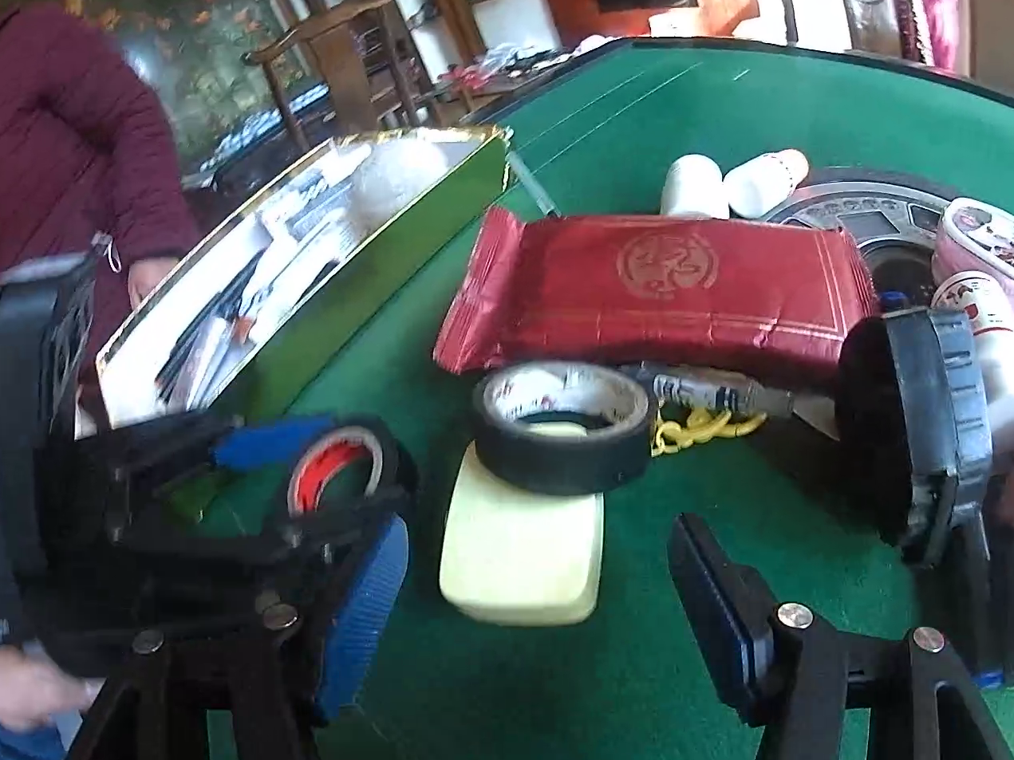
Input: The tape at pixel (612, 404) wider than 3 cm? Yes or no?
Output: Yes.
Input: Horizontally speaking, does the red packet at pixel (763, 300) need to move left or right to be in the middle of the image?
Output: left
